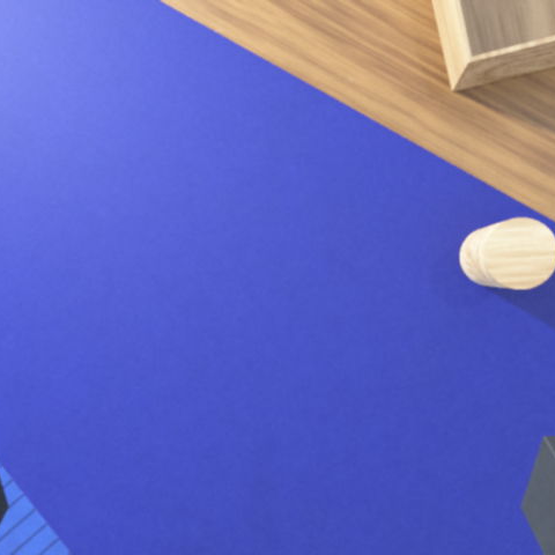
1. Distance from the end of the fingers to the cylinder at (510, 254), please. Measure in centimeters. Format: JSON
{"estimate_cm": 20.8}
2. Side offset from my fingertips to the point at (549, 73), in centimeters? Format: JSON Count right as positive.
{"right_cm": 16.9}
3. How far forward, along the gripper's axis, is the point at (549, 73) from the tips of the jaws, in centimeters? Format: JSON
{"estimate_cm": 26.7}
4. How far above or below the gripper's pointing line is the point at (549, 73) in the wrist camera image, in centimeters? Format: JSON Positive means down.
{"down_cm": -4.6}
